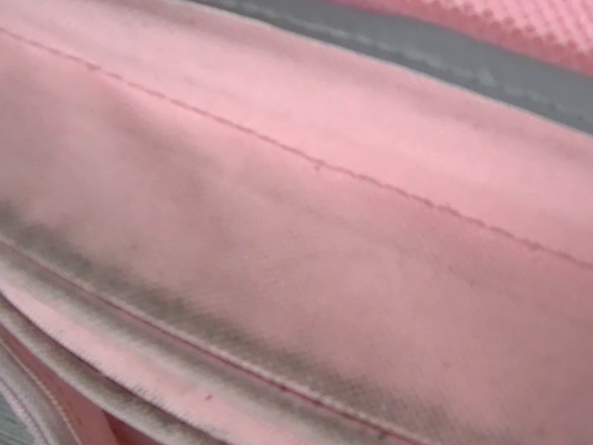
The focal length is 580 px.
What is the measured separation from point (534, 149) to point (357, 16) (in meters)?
0.036

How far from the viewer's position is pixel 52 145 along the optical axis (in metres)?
0.125

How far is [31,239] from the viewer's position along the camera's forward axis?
0.401 feet

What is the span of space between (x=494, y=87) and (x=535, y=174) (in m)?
0.014

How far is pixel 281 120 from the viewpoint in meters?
0.107

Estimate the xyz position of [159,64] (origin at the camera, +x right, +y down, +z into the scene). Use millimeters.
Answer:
(-22, -26, 119)

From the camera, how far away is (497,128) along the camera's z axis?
8.6 centimetres

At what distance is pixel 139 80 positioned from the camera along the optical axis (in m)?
0.122

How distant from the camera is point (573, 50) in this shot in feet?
0.261

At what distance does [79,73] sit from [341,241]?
0.060 m

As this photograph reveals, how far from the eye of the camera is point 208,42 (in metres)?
0.112

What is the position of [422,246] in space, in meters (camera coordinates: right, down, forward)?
(0.021, 0.004, 0.095)

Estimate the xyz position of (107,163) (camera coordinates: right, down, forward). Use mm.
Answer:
(-31, -9, 120)

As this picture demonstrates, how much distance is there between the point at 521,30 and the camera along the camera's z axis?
83mm

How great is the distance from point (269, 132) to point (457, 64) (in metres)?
0.035

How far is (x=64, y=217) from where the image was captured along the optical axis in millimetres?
121
